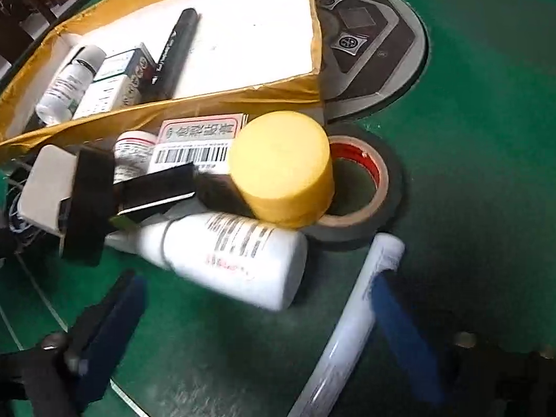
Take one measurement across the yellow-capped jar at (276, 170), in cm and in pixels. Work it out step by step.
True size ≈ 4.0 cm
Edge pixels: (228, 174), (333, 167)
Size in pixels = √((333 - 228)² + (174 - 167)²) = 105 px
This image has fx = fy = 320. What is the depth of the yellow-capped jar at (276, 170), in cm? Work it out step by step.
Distance = focal length · true size / size in pixels = 320 · 4.0 / 105 = 12.2 cm
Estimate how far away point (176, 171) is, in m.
0.127
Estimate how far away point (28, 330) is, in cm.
16.0
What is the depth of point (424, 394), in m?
0.060
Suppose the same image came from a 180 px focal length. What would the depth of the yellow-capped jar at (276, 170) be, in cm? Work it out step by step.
Distance = focal length · true size / size in pixels = 180 · 4.0 / 105 = 6.9 cm
